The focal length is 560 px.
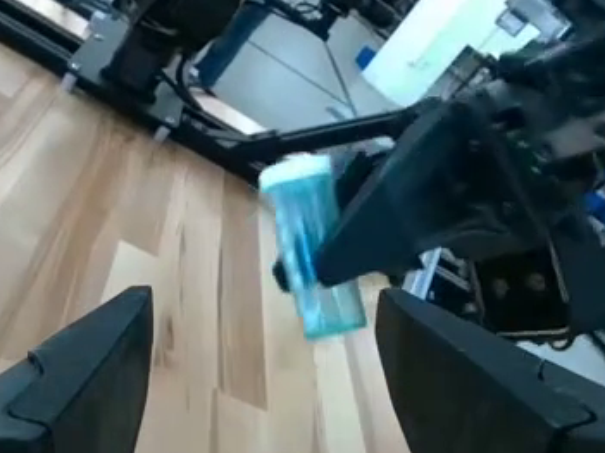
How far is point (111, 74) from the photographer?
0.555 meters

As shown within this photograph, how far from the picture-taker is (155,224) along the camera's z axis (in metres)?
0.463

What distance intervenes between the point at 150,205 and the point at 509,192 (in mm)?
336

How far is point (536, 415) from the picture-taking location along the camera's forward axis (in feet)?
0.221

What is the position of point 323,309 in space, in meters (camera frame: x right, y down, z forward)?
(0.007, 0.031, 0.213)

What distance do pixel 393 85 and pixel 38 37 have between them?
442.2 centimetres

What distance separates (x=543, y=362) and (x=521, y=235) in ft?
0.478

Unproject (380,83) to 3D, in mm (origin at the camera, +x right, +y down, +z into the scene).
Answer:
(621, -1183, 4719)

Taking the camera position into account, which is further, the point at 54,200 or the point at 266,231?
the point at 266,231

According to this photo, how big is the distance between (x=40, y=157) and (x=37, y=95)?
9.8 cm

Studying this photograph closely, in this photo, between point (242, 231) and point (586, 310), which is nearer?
point (586, 310)

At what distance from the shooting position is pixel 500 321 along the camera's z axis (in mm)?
224

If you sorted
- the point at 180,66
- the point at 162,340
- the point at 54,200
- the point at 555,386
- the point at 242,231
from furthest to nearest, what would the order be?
the point at 180,66
the point at 242,231
the point at 54,200
the point at 162,340
the point at 555,386

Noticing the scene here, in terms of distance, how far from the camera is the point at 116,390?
0.077 metres

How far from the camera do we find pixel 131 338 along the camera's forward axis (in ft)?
0.271

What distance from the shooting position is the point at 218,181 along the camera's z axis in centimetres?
59.2

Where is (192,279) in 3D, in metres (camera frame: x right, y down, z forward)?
(-0.089, 0.043, 0.441)

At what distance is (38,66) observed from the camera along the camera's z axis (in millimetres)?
531

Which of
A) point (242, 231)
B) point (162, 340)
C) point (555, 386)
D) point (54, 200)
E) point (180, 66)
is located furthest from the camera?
point (180, 66)

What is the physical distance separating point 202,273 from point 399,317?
1.216ft

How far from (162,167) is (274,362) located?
226 mm

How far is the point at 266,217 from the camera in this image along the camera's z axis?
1.972ft

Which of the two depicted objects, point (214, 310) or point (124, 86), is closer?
point (214, 310)
